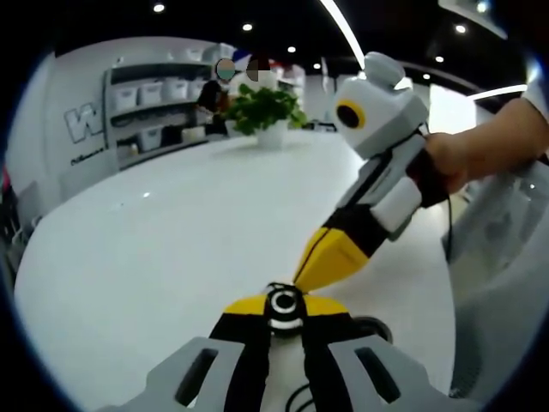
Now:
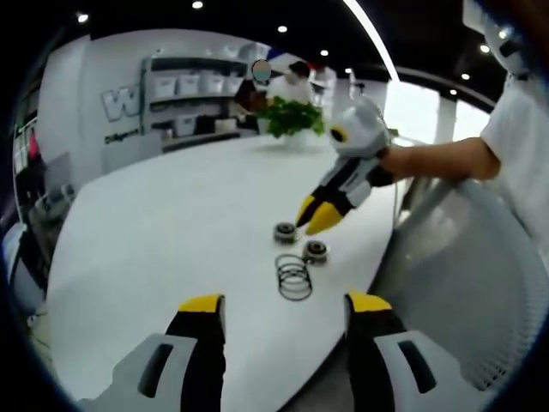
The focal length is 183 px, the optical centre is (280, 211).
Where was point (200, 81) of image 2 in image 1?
[163, 89]
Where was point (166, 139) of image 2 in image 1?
[132, 155]
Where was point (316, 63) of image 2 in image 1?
[283, 61]
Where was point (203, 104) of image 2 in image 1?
[169, 114]
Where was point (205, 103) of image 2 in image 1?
[170, 112]
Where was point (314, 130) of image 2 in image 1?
[292, 119]
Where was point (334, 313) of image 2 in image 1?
out of view
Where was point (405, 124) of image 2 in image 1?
hidden
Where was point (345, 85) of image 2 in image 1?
[315, 80]
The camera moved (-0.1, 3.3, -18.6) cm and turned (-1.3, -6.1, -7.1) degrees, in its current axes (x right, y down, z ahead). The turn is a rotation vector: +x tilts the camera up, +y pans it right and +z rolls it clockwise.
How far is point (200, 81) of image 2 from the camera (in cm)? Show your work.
Same point in image 1: (163, 89)
Lens distortion: too large to triangulate
Depth by eye ≈ 172.1 cm
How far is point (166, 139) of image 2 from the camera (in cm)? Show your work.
Same point in image 1: (132, 155)
Lens distortion: too large to triangulate
Depth by eye ≈ 178.1 cm
